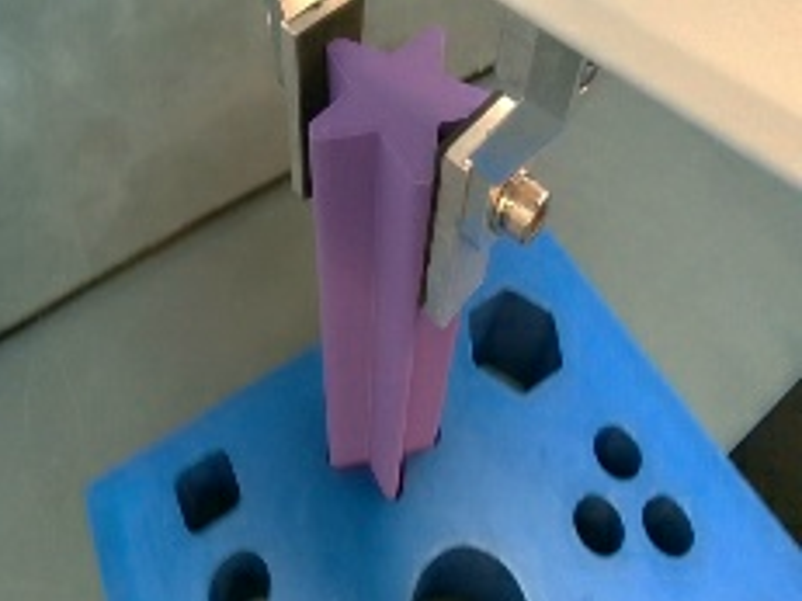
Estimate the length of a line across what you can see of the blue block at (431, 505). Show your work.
Real span ~ 25.4 cm
Edge pixels: (92, 505), (762, 505)
Span in the image = 762 - 92 = 670 px
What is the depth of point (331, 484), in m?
0.205
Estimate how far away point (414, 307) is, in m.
0.143
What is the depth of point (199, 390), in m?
0.292
